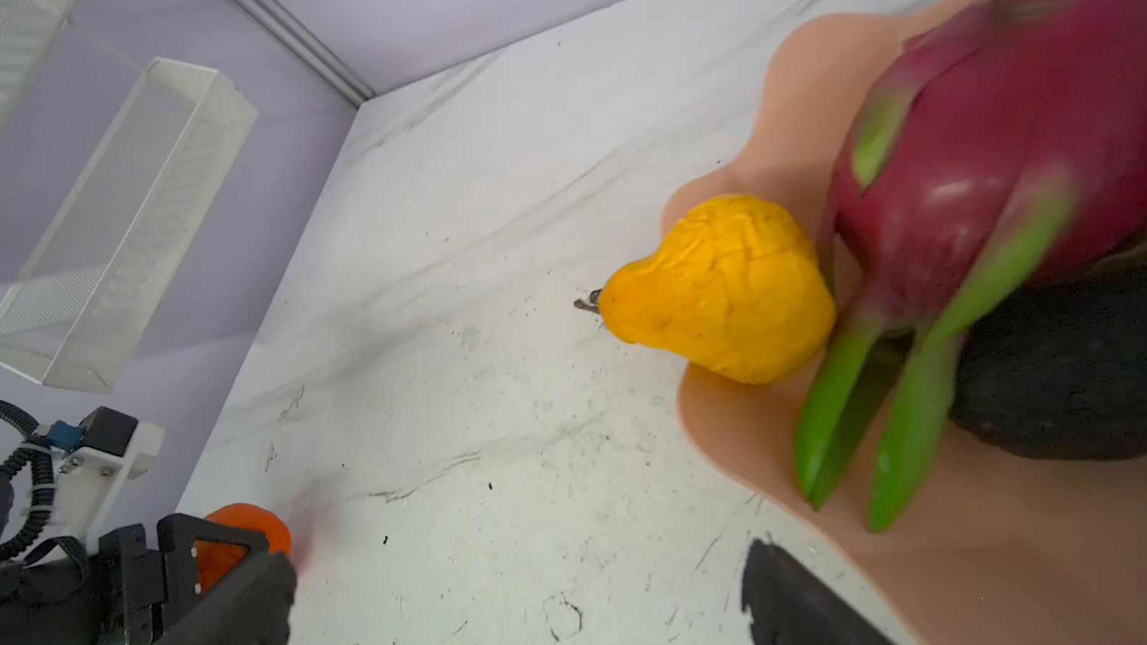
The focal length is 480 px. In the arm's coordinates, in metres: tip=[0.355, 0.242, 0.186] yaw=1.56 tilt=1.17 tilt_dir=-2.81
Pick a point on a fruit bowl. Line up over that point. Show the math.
Fruit bowl: pixel (1036, 566)
Where the gripper would land: (751, 618)
Offset right in the image ≈ 0.093 m
Offset up in the image ≈ 0.010 m
Image right, in the arm's axes = (cos(yaw), sin(yaw)) = (cos(1.56), sin(1.56)) = (0.011, 1.000)
Image up, in the arm's axes = (-sin(yaw), cos(yaw)) = (-1.000, 0.011)
Move = offset right × image right + offset up × image up = 0.093 × (0.011, 1.000) + 0.010 × (-1.000, 0.011) = (-0.009, 0.093) m
Target = tip + move = (0.355, 0.242) + (-0.009, 0.093) = (0.346, 0.335) m
Distance to move = √((-0.009)² + 0.093²) = 0.093 m
Lined up already (within 0.02 m)? 0.093 ≥ 0.02, so no
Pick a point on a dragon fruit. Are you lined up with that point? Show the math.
Dragon fruit: pixel (1022, 144)
Where the gripper would land: (751, 618)
Offset right in the image ≈ 0.126 m
Offset up in the image ≈ 0.103 m
Image right, in the arm's axes = (cos(yaw), sin(yaw)) = (cos(1.56), sin(1.56)) = (0.011, 1.000)
Image up, in the arm's axes = (-sin(yaw), cos(yaw)) = (-1.000, 0.011)
Move = offset right × image right + offset up × image up = 0.126 × (0.011, 1.000) + 0.103 × (-1.000, 0.011) = (-0.102, 0.127) m
Target = tip + move = (0.355, 0.242) + (-0.102, 0.127) = (0.253, 0.369) m
Distance to move = √((-0.102)² + 0.127²) = 0.163 m
Lined up (within 0.02 m)? 0.163 ≥ 0.02, so no
